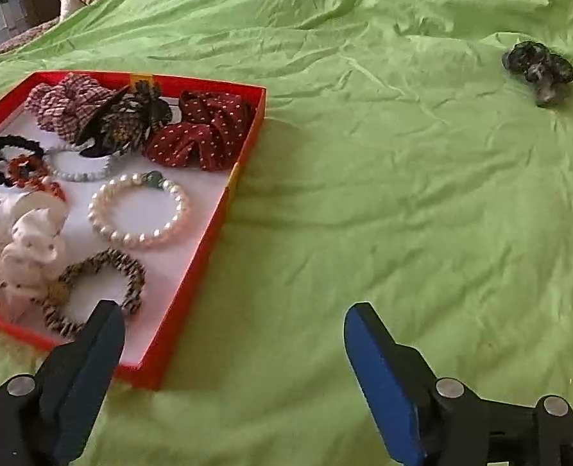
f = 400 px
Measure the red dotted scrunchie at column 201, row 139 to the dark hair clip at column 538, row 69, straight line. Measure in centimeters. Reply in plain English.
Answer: From the red dotted scrunchie at column 201, row 139 to the dark hair clip at column 538, row 69 it is 39.9 cm.
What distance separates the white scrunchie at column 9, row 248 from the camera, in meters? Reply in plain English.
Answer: The camera is separated from the white scrunchie at column 9, row 248 by 0.184 m.
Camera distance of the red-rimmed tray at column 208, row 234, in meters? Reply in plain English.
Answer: Seen from the camera, the red-rimmed tray at column 208, row 234 lies at a depth of 0.223 m.
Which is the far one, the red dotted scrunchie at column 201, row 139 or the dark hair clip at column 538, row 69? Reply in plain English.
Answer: As for the red dotted scrunchie at column 201, row 139 and the dark hair clip at column 538, row 69, the farther away is the dark hair clip.
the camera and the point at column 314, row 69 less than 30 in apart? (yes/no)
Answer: yes
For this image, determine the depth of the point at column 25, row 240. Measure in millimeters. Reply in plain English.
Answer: Seen from the camera, the point at column 25, row 240 lies at a depth of 188 mm.
